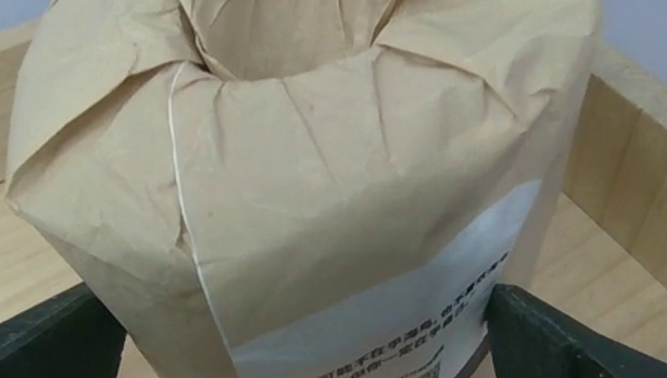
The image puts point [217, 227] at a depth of 9 centimetres.
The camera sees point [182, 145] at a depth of 9 centimetres.
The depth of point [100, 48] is 10 centimetres.
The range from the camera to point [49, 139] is 10 centimetres.
